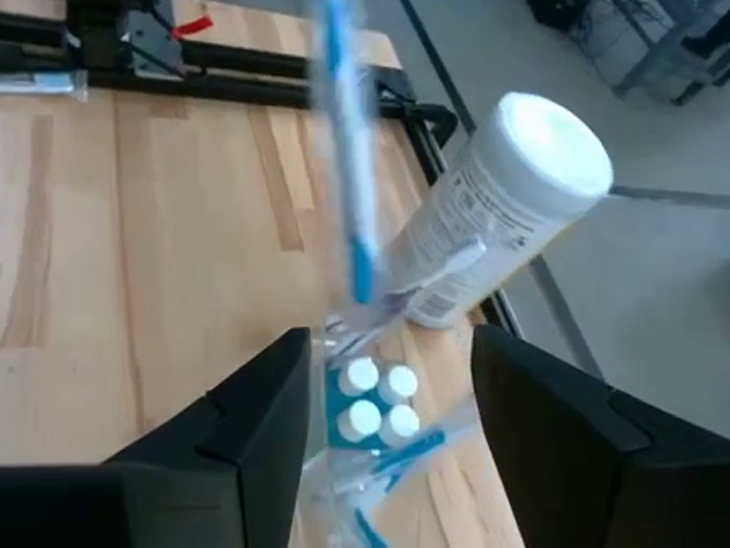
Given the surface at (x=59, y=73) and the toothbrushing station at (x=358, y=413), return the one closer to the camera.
the toothbrushing station at (x=358, y=413)
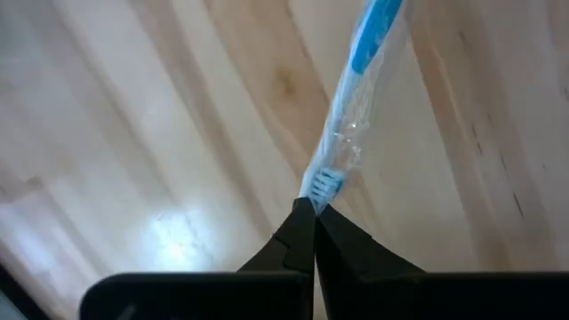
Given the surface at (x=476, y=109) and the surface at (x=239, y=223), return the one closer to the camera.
the surface at (x=476, y=109)
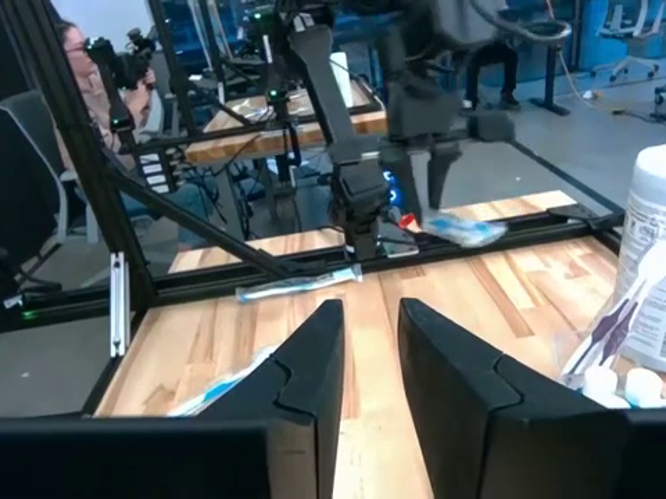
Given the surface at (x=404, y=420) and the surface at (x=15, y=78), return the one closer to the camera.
the surface at (x=404, y=420)
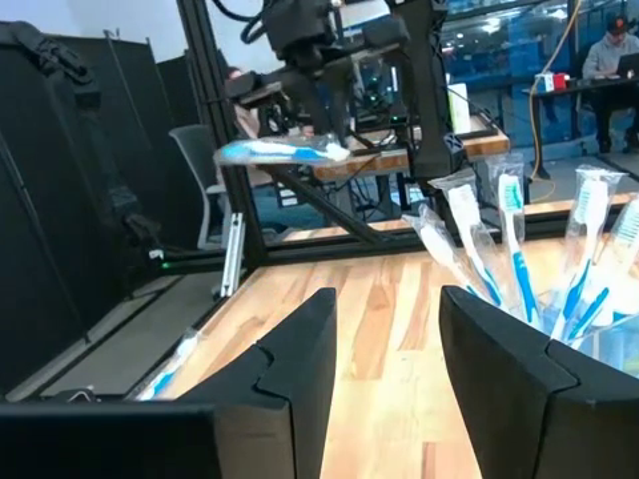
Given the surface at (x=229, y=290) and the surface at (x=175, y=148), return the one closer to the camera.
the surface at (x=229, y=290)
